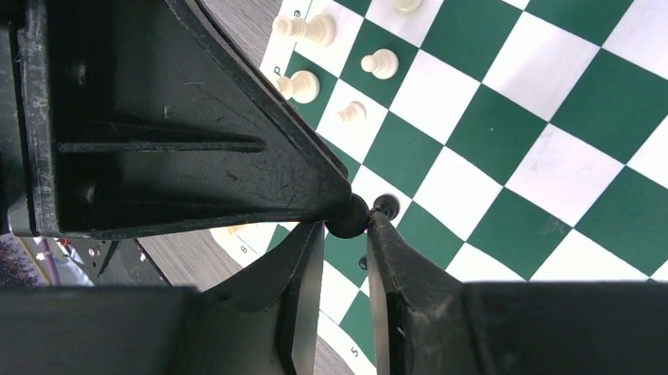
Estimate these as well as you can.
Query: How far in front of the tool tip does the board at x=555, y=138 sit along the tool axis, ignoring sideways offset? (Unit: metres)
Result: ~0.050 meters
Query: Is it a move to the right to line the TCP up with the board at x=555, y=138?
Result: Yes
